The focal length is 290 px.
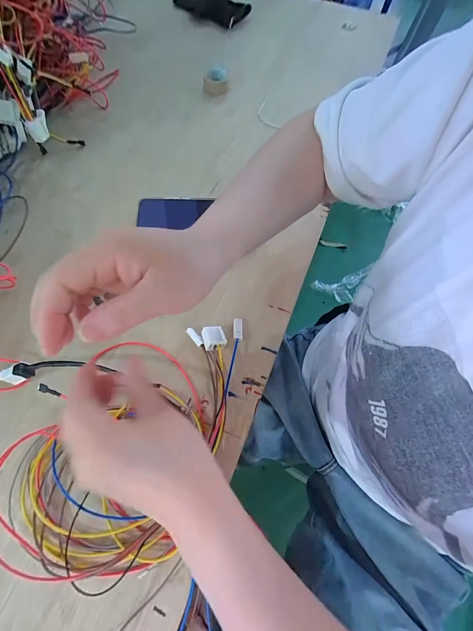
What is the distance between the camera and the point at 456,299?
205 millimetres

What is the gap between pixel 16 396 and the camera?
0.947 ft

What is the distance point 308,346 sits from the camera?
0.496 m

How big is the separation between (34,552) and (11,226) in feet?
1.307

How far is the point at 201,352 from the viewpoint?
0.324 m

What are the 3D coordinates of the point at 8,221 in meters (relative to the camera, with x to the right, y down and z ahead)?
(-0.322, -0.129, 0.388)

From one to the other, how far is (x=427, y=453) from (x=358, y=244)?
3.835 feet

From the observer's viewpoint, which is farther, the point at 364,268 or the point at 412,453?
the point at 364,268

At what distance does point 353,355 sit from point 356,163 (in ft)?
0.553

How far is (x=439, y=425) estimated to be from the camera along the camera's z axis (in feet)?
0.711

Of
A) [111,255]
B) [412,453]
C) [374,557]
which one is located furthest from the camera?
[374,557]

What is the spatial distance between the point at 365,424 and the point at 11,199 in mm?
534

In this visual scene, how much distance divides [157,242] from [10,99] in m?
0.423

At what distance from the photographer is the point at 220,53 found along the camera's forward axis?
25.21 inches

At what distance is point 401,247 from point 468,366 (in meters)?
0.105

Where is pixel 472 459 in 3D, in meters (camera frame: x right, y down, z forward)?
(0.155, 0.097, 0.197)

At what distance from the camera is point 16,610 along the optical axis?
8.59 inches

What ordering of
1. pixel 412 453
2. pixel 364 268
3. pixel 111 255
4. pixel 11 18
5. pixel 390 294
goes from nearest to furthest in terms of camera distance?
1. pixel 111 255
2. pixel 412 453
3. pixel 390 294
4. pixel 11 18
5. pixel 364 268

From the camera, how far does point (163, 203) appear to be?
40.2 cm

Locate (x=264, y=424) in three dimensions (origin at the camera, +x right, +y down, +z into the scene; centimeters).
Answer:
(3.7, 16.5, 41.7)

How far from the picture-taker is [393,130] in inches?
9.15

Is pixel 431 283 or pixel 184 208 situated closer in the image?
pixel 431 283

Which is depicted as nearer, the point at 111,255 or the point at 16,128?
the point at 111,255
